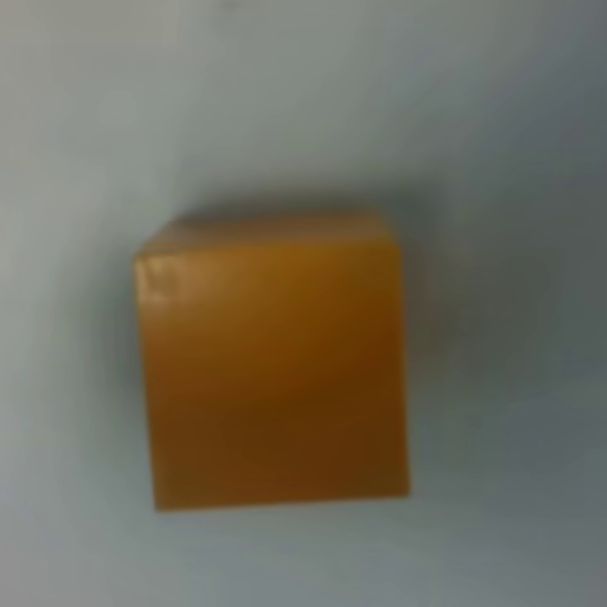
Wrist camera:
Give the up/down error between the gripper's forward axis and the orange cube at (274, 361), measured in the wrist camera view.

Around 1.4 centimeters up, I think.

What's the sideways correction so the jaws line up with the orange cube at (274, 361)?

For the orange cube at (274, 361): 0.3 centimeters to the left.

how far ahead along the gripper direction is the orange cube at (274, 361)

2.9 centimeters forward.

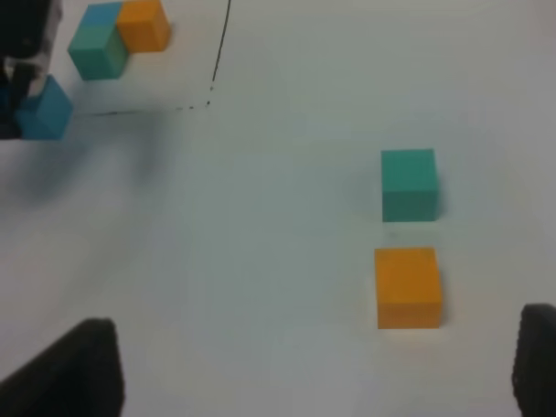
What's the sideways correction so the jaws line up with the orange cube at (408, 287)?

For the orange cube at (408, 287): 7.4 centimeters to the right.

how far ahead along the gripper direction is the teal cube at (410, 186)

26.3 centimeters forward.

